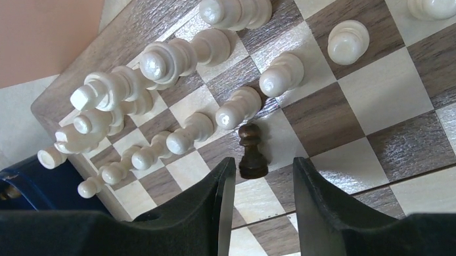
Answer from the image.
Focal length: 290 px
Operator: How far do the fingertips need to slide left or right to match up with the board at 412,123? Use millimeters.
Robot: Right 66 mm.
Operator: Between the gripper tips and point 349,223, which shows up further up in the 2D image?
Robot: The gripper tips.
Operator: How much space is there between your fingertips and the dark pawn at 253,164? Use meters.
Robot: Around 0.006 m.
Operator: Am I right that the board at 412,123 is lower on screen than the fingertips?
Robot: No.
